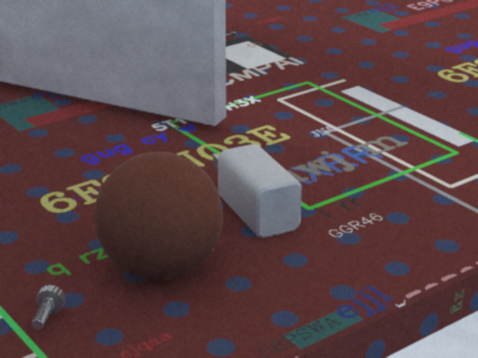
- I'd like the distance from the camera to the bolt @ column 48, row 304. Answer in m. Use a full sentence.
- The range from the camera to the bolt @ column 48, row 304 is 0.415 m.
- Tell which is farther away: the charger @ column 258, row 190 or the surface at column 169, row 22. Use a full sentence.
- Looking at the charger @ column 258, row 190 and the surface at column 169, row 22, the one further back is the surface at column 169, row 22.
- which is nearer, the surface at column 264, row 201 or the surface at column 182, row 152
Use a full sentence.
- Measured from the camera, the closer of the surface at column 264, row 201 and the surface at column 182, row 152 is the surface at column 264, row 201.
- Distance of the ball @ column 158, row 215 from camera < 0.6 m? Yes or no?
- Yes.
